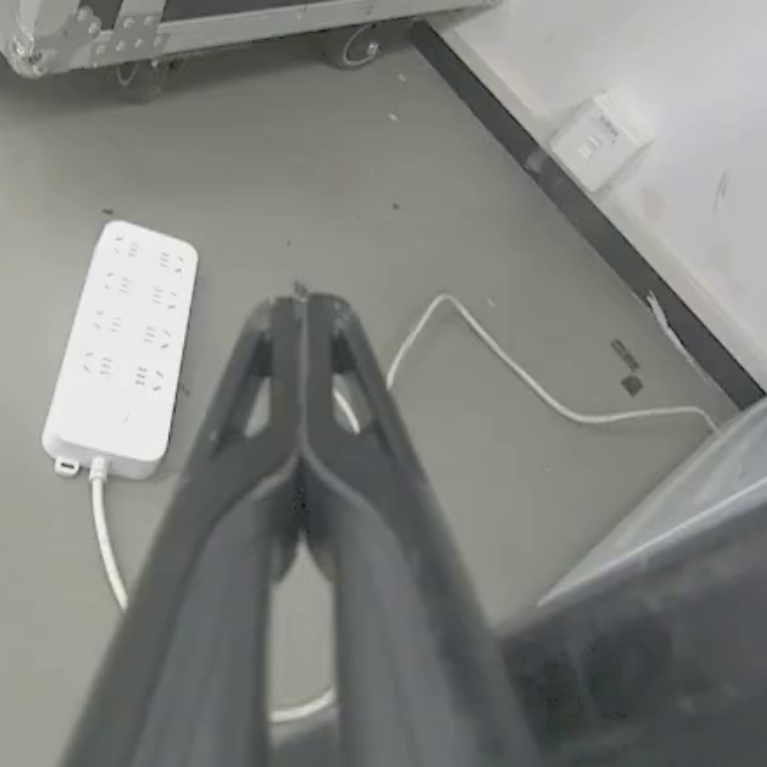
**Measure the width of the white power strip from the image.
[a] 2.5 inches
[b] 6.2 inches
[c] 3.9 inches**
c

